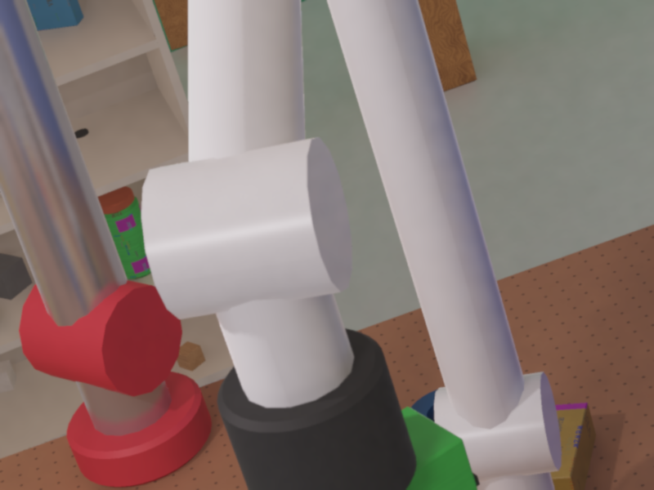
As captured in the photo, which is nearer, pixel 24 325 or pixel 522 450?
pixel 522 450

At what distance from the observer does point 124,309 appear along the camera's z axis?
148.1 centimetres

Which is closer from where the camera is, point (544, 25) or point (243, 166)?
point (243, 166)

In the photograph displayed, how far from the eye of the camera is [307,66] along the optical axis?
14.111ft

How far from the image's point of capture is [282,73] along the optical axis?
0.804 m

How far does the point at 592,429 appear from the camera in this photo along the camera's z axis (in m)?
1.427

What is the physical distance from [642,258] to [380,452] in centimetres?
83.6

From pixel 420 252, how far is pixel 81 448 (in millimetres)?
475

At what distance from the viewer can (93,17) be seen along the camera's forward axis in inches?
126.75

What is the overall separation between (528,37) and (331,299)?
3382mm

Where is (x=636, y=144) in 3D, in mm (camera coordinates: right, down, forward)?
(556, -181, 3641)

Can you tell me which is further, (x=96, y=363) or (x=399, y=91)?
(x=96, y=363)

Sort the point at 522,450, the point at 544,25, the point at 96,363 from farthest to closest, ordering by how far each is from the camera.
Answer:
the point at 544,25, the point at 96,363, the point at 522,450

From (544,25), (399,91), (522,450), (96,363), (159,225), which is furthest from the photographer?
(544,25)

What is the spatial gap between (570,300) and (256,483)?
31.53 inches

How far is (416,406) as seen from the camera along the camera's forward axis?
1.494 metres

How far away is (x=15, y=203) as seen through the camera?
1445mm

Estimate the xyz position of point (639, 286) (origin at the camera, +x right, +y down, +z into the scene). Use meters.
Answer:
(0.244, 0.032, 1.582)

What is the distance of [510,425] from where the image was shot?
1.218 metres

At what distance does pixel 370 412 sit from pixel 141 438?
74.3cm

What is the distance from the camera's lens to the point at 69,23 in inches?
126.38

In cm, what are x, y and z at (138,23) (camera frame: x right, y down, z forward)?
(-29.3, -34.5, 314.8)

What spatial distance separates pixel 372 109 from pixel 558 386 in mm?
449
